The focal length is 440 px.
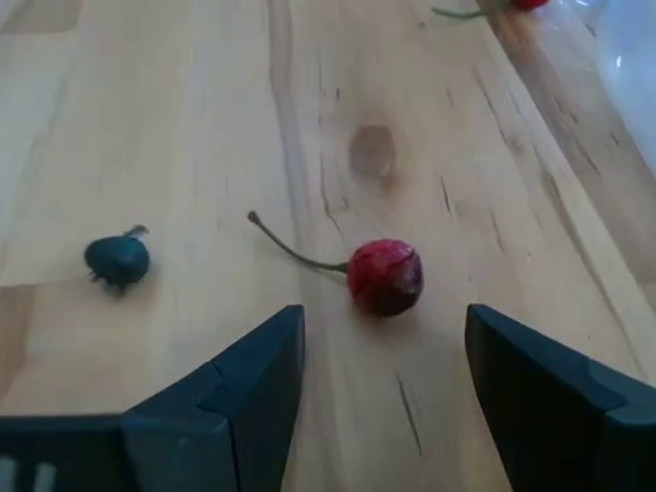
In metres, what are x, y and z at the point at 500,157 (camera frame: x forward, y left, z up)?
(0.147, -0.058, 0.030)

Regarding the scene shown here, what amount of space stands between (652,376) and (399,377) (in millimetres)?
62

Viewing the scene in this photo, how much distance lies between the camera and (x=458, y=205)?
13.5cm

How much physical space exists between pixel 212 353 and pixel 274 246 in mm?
34

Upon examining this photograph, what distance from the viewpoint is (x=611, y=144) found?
0.491 feet

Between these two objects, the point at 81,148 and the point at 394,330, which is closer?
the point at 394,330

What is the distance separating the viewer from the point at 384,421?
100 mm

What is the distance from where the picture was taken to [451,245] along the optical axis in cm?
12.7

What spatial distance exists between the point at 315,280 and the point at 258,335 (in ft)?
0.122

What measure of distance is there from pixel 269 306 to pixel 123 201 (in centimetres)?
6.0

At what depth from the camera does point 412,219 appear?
133 mm

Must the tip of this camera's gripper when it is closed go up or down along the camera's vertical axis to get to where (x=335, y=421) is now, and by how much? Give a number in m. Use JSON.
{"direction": "down", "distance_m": 0.021}

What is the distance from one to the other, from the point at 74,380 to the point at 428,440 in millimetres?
84

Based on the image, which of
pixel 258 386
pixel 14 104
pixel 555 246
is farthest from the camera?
pixel 14 104

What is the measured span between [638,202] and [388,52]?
110 mm

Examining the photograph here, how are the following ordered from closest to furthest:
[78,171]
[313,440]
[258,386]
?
[258,386] → [313,440] → [78,171]

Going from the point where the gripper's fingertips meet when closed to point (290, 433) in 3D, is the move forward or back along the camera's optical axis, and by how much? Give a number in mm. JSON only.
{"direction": "back", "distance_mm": 18}

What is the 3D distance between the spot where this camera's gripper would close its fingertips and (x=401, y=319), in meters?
0.007

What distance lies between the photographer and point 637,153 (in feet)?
0.480

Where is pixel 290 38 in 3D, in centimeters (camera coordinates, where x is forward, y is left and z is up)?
(19.0, 1.6, 8.8)

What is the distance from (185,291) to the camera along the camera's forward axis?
0.394 feet

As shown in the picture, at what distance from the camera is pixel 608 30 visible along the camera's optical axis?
0.626 feet

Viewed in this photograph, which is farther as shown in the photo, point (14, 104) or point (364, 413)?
point (14, 104)

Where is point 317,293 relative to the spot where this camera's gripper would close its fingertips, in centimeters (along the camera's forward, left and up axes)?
(1.1, 1.8, 0.6)

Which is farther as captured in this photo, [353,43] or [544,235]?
[353,43]

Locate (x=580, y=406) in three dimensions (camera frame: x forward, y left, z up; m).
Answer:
(0.061, -0.036, -0.023)

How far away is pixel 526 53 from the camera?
0.594 feet
